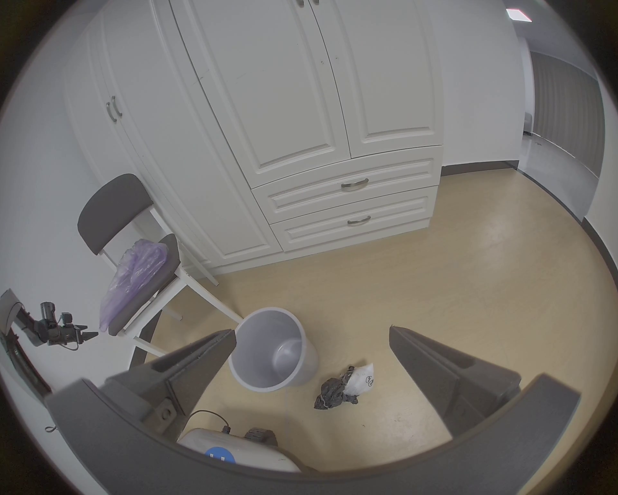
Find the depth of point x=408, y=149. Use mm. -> 516 millimetres
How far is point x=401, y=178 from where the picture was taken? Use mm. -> 600 millimetres
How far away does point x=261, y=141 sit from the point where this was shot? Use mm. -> 498 millimetres
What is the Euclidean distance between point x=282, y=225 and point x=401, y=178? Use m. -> 0.549 metres
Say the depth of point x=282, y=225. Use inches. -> 29.4 inches
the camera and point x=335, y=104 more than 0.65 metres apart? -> no
